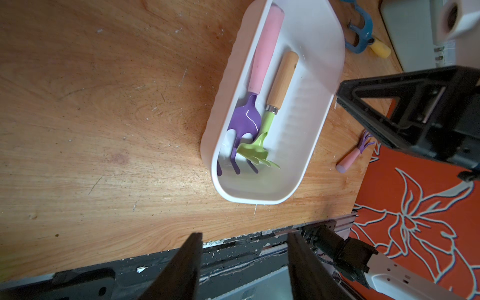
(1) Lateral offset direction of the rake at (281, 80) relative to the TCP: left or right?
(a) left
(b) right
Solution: (b) right
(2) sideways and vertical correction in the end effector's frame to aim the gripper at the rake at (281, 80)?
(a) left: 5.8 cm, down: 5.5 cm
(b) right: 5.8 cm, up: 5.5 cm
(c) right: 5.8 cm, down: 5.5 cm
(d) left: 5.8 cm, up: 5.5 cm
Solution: (b) right: 5.8 cm, up: 5.5 cm
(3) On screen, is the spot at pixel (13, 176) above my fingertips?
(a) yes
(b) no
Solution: (a) yes
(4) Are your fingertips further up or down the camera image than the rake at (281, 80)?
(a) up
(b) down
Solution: (b) down
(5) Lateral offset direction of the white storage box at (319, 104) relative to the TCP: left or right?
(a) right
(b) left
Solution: (a) right
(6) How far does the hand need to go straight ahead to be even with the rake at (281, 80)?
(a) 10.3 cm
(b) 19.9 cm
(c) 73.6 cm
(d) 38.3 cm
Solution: (b) 19.9 cm
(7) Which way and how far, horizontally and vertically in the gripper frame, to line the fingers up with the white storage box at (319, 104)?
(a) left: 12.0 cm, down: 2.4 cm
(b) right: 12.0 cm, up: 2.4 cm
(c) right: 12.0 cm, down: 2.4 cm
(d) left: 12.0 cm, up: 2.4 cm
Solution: (b) right: 12.0 cm, up: 2.4 cm
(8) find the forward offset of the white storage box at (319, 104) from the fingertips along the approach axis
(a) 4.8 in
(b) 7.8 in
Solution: (b) 7.8 in
